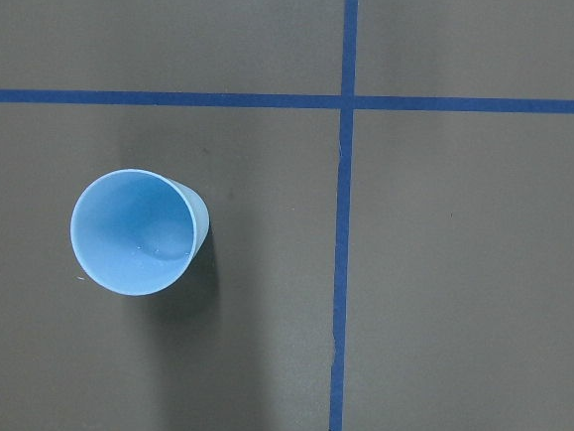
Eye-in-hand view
- How much is the distance from the spot at (325,410) to the spot at (441,105)? (Unit: inches) Digits only.
= 10.1
- I'd like the distance from the camera to the spot at (441,105). (Unit: inches) Digits only.
= 13.6
- Between the spot at (165,386) and the spot at (72,163), how far is it? (Unit: inches) Digits only.
= 7.6
- In this picture, how far from the camera is the spot at (165,386)? (Unit: inches) Digits only.
= 14.7
- How far away does the spot at (364,319) sit from the point where this was shot? (Unit: inches) Digits only.
= 14.2
- What's the distance to the spot at (152,300) from the camera position? (Unit: inches) Digits only.
= 14.5
- Let me know the depth of the spot at (325,410). (Unit: inches) Digits only.
= 14.5
- Please report the distance between the lens and the spot at (36,149). (Unit: inches) Digits only.
= 14.3
